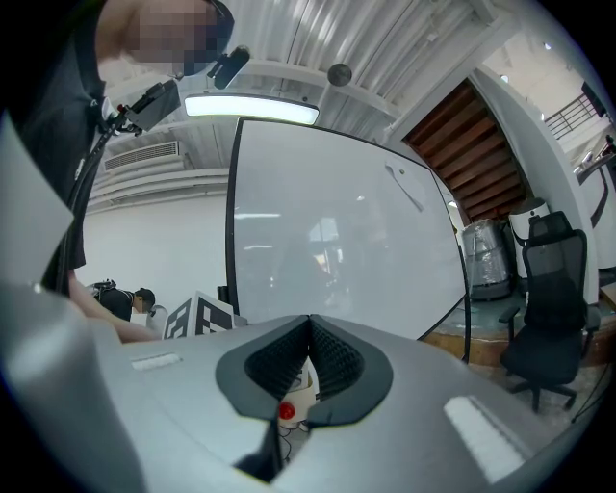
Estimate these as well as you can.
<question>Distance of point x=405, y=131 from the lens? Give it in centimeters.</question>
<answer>134.9 centimeters</answer>
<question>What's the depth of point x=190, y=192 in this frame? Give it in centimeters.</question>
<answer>183.9 centimeters</answer>
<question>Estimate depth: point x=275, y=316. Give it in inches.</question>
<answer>11.6 inches</answer>
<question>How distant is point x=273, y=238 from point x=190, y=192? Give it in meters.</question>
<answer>2.482 meters</answer>
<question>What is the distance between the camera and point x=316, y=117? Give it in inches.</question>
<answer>44.4 inches</answer>
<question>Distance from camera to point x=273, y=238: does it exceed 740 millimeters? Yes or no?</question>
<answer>no</answer>
